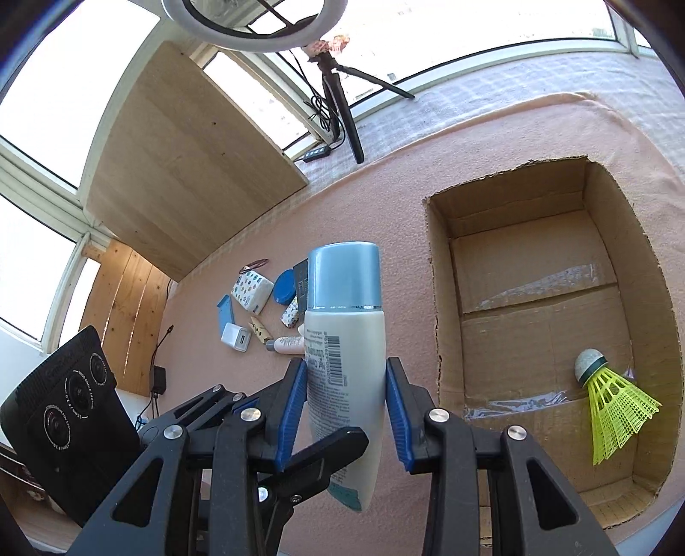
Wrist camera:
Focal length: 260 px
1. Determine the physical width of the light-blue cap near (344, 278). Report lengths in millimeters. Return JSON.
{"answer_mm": 31}
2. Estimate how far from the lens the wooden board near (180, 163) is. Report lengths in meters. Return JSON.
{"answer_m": 0.399}
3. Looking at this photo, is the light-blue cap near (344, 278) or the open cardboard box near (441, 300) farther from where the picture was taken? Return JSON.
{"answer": "open cardboard box"}
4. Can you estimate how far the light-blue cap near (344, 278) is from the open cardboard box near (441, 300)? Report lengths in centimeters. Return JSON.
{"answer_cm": 9.7}
